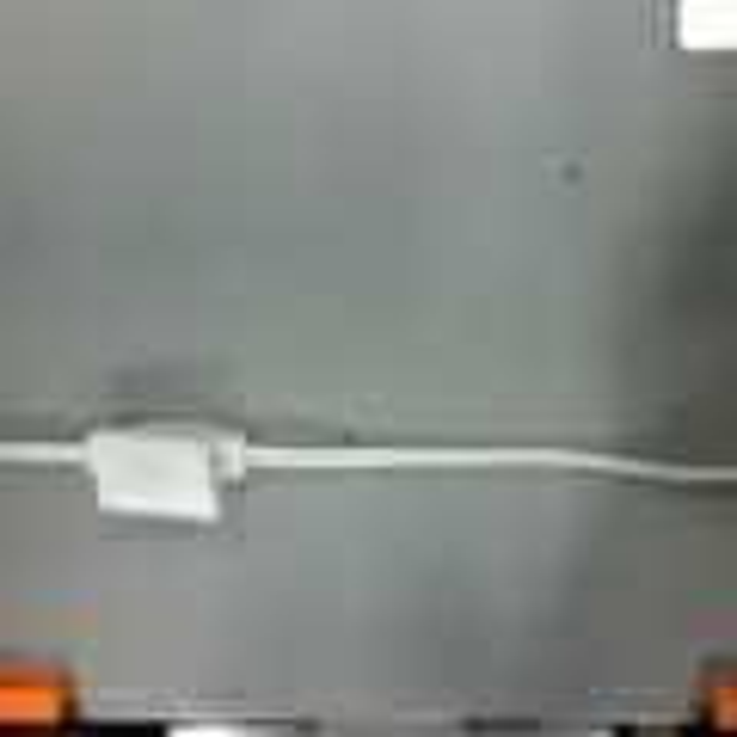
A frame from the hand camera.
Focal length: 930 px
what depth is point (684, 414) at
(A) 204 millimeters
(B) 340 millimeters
B

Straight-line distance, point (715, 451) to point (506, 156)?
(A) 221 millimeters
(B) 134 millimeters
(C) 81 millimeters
B

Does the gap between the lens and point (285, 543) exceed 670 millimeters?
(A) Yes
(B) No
B

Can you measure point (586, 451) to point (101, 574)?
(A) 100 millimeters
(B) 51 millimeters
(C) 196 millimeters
C

